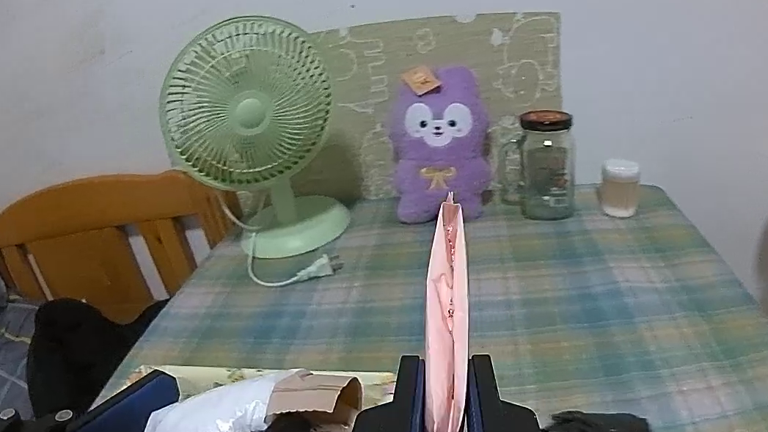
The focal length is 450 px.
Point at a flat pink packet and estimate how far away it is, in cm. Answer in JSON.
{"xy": [447, 309], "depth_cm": 11.3}
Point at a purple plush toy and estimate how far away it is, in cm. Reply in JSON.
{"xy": [440, 147], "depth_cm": 59.8}
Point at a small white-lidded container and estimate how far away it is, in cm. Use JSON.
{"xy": [620, 188], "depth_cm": 58.9}
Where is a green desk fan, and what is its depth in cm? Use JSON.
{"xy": [248, 118], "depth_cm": 46.2}
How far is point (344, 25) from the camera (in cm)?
60.4
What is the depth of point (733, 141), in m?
0.658
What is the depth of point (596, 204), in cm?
64.9
